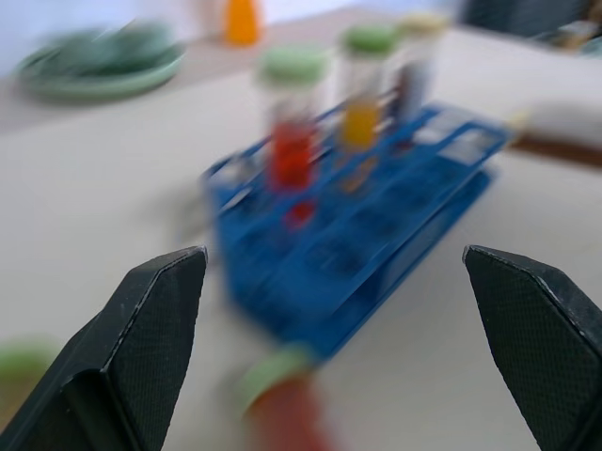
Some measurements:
I'd like to know how much farther the point at (415,141) is than the point at (164,331) from where the camera is. [inches] A rough figure will do. Write numbers in words.

Eight inches

Along the viewing direction, how far away is the point at (279,162) in inches? A rough figure will do. Write numbers in words.

Eight inches

How far back from the lens is the point at (185,313) in inches? A rough figure will do. Write numbers in words.

Three inches

